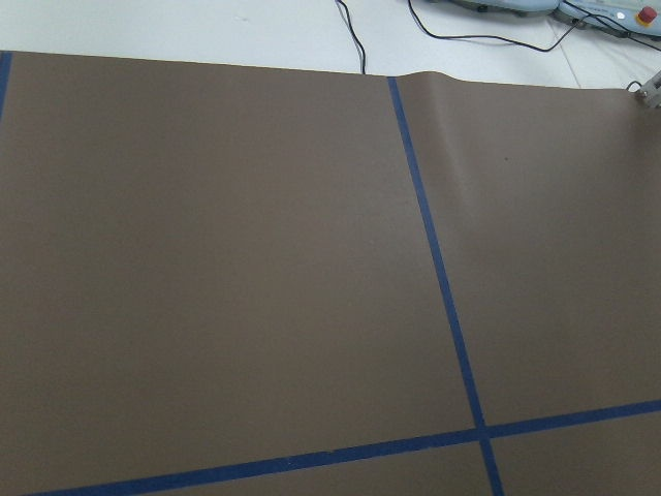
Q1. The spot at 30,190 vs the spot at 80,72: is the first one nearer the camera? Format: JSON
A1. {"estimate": true}

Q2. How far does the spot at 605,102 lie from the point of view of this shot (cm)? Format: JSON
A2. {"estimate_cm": 64.1}

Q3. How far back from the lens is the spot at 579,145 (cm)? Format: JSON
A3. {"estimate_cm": 59.3}

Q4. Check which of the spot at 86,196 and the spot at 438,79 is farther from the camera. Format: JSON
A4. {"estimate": "spot at 438,79"}

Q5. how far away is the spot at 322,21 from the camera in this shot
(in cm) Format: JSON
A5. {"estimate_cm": 74.2}

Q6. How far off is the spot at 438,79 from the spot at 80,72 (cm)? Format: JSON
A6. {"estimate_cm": 39.5}

